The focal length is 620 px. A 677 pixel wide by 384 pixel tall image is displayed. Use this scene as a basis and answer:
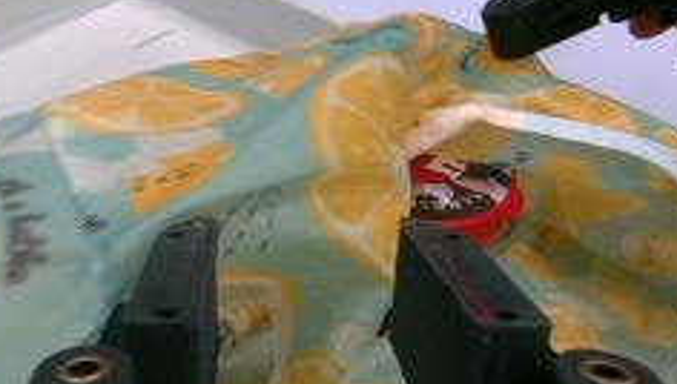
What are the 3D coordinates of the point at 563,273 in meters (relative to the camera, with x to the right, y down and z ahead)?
(0.073, 0.027, 0.215)

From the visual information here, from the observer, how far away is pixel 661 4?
241mm

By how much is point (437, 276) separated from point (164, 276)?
0.122ft

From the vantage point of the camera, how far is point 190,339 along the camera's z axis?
7.1 centimetres

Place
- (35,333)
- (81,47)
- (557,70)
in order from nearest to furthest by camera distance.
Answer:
1. (35,333)
2. (81,47)
3. (557,70)

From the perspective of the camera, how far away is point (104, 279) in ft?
0.324

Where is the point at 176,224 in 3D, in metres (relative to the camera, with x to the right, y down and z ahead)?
(-0.029, 0.006, 0.107)

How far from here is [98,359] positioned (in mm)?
66

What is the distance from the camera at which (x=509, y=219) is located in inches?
7.88

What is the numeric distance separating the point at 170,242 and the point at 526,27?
202mm

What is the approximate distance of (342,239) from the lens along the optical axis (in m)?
0.127

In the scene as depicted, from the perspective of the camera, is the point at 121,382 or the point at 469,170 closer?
the point at 121,382

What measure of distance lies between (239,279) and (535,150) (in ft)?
0.397

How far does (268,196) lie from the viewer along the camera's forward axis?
0.121 m

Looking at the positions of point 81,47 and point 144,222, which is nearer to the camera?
point 144,222

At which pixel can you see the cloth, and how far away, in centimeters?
[285,247], 12.2 centimeters

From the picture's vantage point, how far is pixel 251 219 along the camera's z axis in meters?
0.119

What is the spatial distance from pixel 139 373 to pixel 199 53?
32.2 centimetres
